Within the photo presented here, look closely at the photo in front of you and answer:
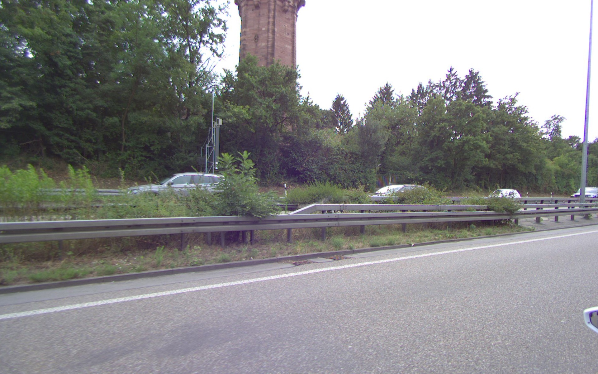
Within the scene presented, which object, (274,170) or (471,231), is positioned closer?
(471,231)

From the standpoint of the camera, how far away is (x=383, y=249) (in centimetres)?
749

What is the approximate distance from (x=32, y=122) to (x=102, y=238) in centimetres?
1867

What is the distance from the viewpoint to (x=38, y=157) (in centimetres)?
1939

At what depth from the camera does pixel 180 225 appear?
5.90 metres

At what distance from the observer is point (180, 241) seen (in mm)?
6245

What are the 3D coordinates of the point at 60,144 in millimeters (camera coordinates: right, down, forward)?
(-15655, -2821, 19965)

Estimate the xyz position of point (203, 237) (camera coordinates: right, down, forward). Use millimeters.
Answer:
(-2186, 1035, 6874)

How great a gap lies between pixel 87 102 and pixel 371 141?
76.1ft

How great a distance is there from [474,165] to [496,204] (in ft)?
127

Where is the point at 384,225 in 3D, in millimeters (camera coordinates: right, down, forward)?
(2574, 1067, 9444)

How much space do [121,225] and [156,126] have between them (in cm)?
1745

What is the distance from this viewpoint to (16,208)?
204 inches

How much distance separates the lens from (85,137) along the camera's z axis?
2164cm

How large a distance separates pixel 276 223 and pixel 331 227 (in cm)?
216

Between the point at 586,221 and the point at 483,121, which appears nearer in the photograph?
the point at 586,221

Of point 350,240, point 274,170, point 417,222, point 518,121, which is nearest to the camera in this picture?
point 350,240

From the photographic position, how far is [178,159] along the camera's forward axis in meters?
20.8

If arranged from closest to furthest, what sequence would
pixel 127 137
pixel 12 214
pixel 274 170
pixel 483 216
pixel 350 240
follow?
pixel 12 214, pixel 350 240, pixel 483 216, pixel 127 137, pixel 274 170

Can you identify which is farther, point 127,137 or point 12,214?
point 127,137

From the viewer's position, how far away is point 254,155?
82.4 feet

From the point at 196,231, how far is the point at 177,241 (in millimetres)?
399

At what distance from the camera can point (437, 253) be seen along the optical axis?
23.5 ft
